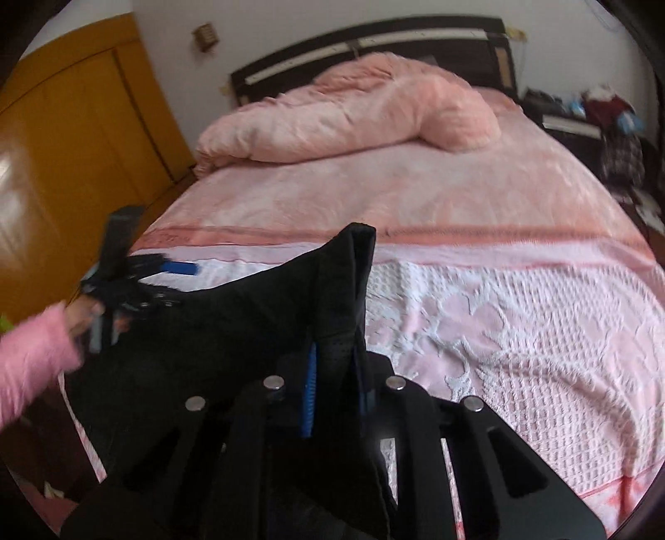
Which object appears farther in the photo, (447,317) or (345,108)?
(345,108)

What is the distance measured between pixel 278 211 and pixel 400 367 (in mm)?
476

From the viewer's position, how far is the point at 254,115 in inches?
35.35

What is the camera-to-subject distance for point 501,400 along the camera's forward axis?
187mm

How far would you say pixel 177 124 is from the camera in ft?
6.27

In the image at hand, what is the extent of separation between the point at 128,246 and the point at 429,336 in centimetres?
33.9

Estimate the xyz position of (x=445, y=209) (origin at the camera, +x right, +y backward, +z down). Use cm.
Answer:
(20.0, -41.9, -12.3)

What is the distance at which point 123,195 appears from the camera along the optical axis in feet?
4.94

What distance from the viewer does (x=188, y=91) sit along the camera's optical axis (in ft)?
5.31

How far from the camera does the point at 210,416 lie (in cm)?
6.3

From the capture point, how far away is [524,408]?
0.561ft

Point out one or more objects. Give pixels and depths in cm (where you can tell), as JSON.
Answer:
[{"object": "black pants", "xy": [258, 307]}, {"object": "peach duvet", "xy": [353, 111], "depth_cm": 68.1}, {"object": "wide bed", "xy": [477, 195], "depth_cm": 42.3}, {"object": "pink fuzzy sleeve", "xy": [29, 361]}, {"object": "dark headboard", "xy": [374, 37]}, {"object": "pink bedspread", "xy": [519, 315], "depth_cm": 23.7}]

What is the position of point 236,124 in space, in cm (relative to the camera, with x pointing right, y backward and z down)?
(-43.1, -94.3, -68.3)

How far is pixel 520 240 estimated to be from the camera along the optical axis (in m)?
0.31

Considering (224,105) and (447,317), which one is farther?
(224,105)

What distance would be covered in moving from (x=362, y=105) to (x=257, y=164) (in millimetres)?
507

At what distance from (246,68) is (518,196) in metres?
2.02
